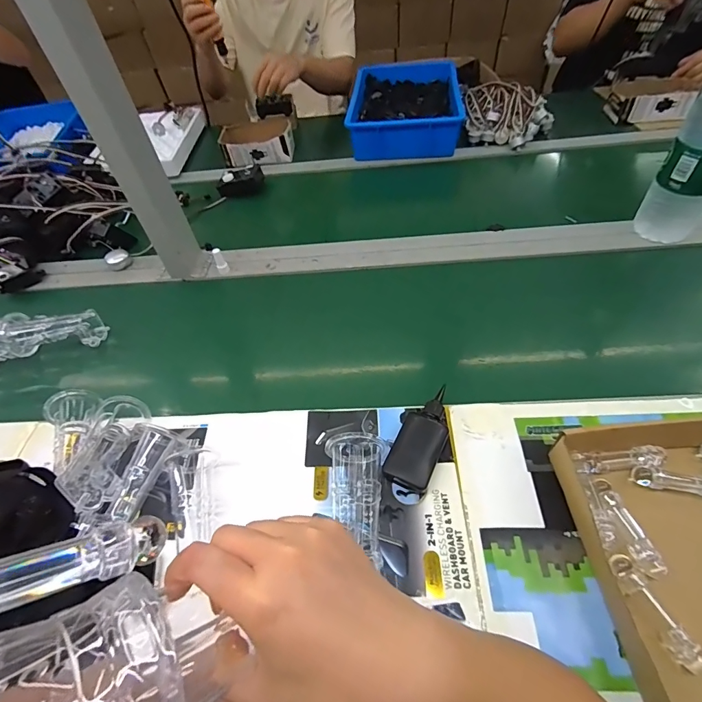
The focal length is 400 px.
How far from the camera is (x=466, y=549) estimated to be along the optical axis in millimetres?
425

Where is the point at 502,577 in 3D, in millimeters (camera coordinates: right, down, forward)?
(153, 229, 404)

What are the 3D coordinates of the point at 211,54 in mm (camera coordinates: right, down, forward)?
(-363, -773, 1040)

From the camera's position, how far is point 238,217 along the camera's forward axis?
1.00 meters

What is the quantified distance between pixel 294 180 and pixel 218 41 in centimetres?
36.9

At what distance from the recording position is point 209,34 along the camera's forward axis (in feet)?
3.14

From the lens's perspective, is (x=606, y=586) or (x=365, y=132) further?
(x=365, y=132)

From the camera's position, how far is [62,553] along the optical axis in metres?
0.17

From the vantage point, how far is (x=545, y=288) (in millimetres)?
757

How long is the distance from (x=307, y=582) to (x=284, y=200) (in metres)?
0.99

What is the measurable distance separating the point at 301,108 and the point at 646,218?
1.09 metres

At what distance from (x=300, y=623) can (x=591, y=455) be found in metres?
0.40

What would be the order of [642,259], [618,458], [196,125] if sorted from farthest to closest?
[196,125]
[642,259]
[618,458]

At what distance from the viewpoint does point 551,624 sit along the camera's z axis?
38.1cm

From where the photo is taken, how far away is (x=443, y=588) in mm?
404

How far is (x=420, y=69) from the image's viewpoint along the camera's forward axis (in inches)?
45.49

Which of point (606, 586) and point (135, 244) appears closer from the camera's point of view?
point (606, 586)

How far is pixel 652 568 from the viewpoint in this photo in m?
0.39

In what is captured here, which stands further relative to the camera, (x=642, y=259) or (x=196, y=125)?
(x=196, y=125)

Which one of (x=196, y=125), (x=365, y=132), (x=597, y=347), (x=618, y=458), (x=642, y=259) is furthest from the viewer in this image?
(x=196, y=125)

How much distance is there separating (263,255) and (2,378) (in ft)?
1.63

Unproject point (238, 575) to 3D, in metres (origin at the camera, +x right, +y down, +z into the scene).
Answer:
(-0.054, 0.107, 0.191)

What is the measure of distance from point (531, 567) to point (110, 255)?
86.4 cm
